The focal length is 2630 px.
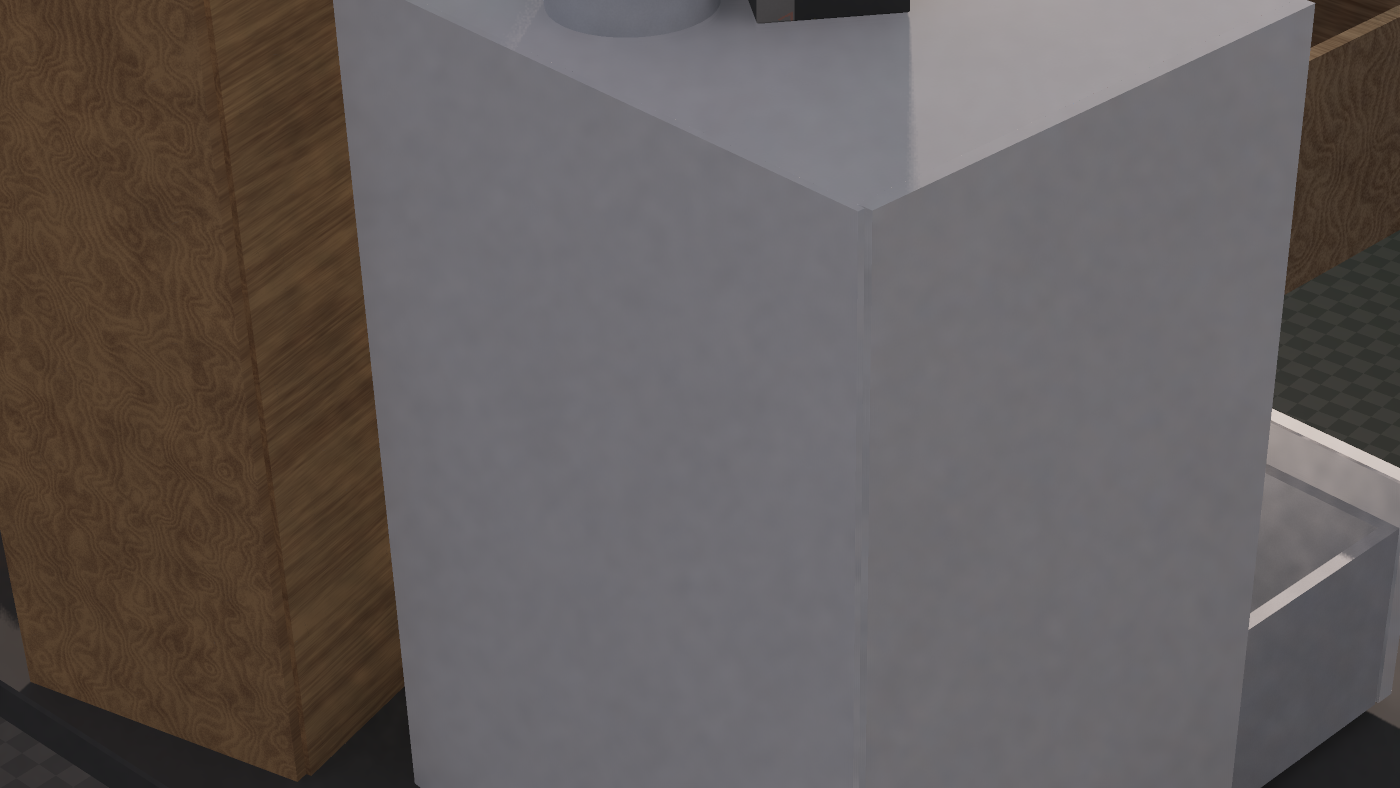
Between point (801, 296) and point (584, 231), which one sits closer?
point (801, 296)

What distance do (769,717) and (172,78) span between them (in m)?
0.403

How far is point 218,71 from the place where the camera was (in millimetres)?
1208

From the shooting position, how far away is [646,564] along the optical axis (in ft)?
3.809

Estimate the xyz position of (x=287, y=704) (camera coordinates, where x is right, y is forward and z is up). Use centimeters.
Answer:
(-21.9, 139.6, -16.5)

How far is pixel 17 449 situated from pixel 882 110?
1.943 ft

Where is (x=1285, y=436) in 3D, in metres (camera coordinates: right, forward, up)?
(0.316, 1.421, -0.023)

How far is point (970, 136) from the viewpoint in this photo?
101.1 cm

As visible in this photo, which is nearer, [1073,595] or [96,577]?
[1073,595]

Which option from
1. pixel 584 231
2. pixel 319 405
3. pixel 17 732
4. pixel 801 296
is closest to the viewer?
pixel 801 296

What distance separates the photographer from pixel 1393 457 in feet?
9.242

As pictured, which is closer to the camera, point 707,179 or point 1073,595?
point 707,179

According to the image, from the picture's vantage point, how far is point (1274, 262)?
3.831 ft

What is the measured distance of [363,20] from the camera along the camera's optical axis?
1.168 meters

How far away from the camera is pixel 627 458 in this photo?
44.89 inches

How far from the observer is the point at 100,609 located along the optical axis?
4.719ft

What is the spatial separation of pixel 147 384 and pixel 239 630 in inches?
5.77

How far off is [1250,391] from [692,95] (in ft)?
1.038

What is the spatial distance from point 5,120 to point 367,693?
37.9 cm

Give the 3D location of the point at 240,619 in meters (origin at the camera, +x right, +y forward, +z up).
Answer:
(-0.241, 1.381, -0.118)

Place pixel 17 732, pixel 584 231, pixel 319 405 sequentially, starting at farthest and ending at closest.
1. pixel 17 732
2. pixel 319 405
3. pixel 584 231

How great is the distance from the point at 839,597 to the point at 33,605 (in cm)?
59.2

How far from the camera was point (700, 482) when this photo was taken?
3.624 feet
